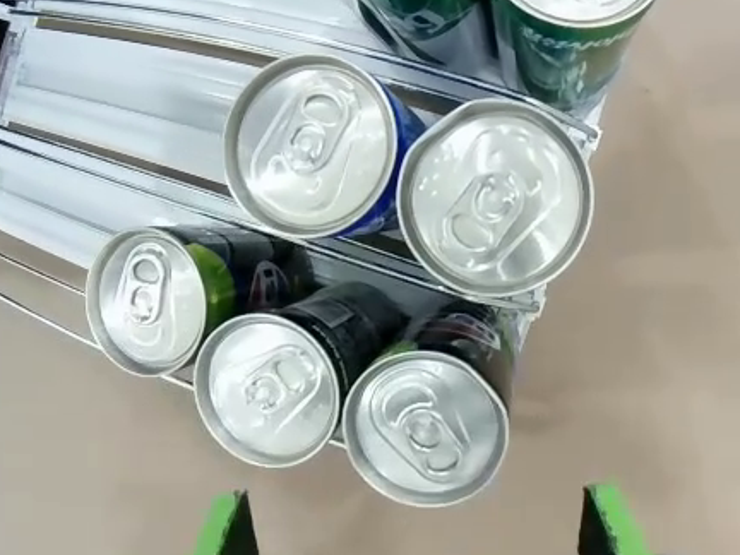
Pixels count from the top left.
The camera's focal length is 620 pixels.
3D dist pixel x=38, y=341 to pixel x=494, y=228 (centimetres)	34.2
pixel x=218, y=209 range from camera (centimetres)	32.7
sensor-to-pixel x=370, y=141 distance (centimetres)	16.5
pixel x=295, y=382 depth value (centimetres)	19.6
